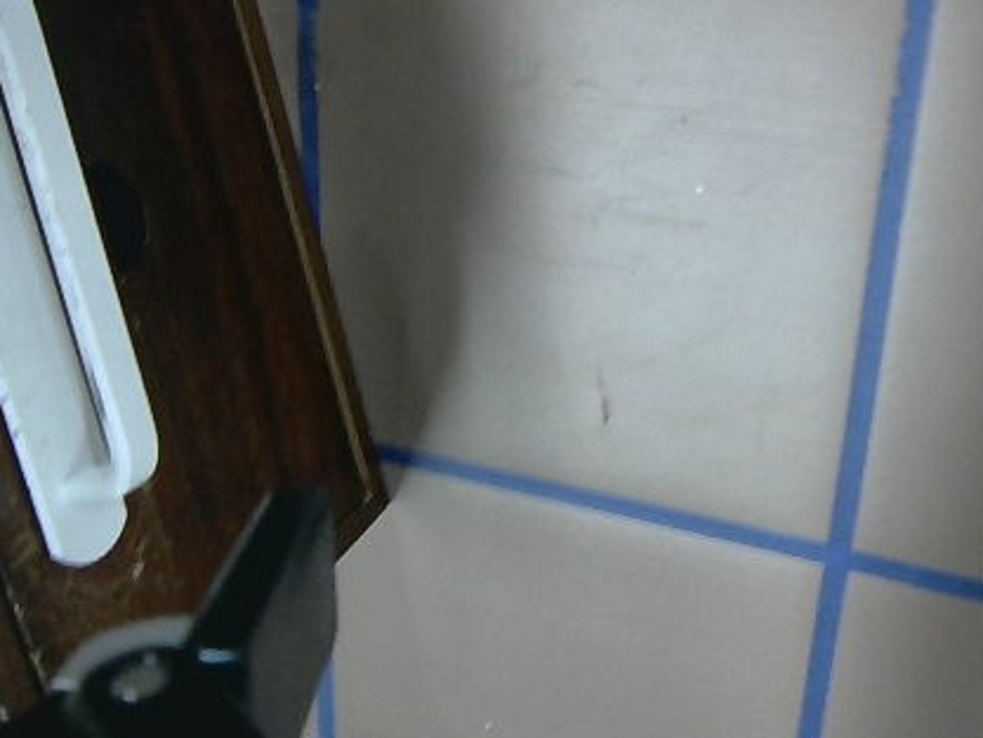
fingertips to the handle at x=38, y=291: 233 mm
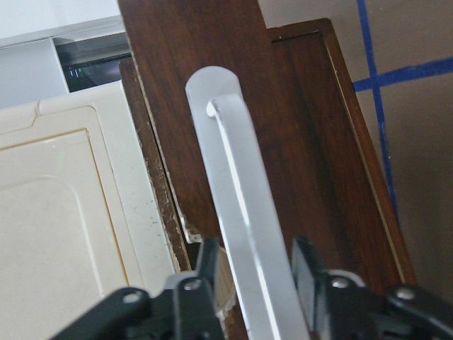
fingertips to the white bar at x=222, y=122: 62 mm
